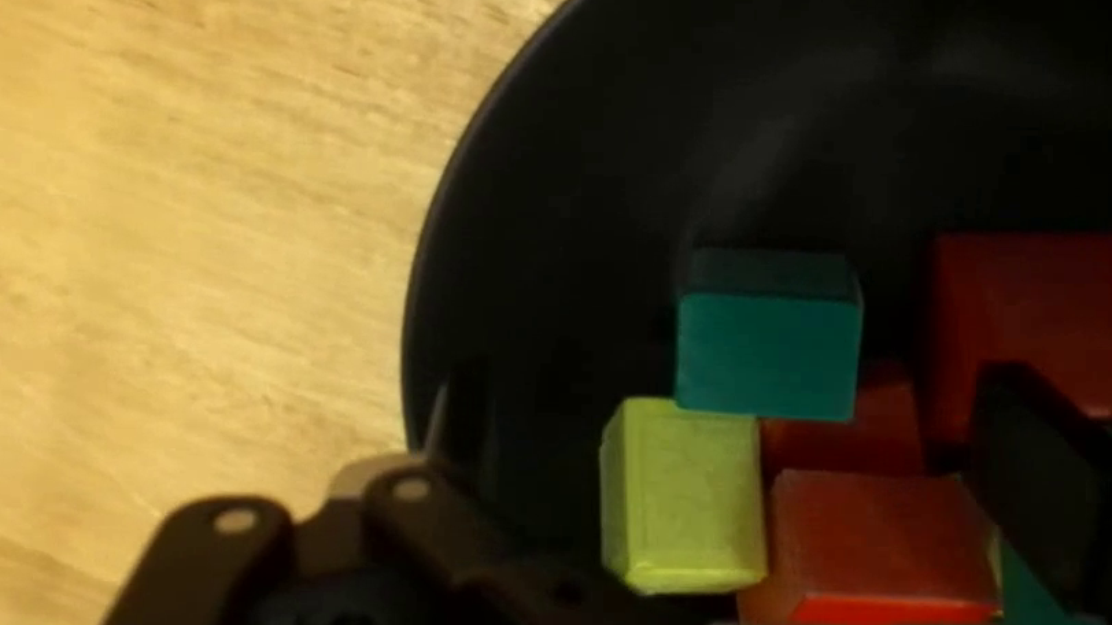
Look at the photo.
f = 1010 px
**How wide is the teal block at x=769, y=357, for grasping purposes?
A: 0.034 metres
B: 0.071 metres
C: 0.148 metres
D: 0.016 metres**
A

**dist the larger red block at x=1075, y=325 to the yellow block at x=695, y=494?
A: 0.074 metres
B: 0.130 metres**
A

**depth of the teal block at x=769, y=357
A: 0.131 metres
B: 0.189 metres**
B

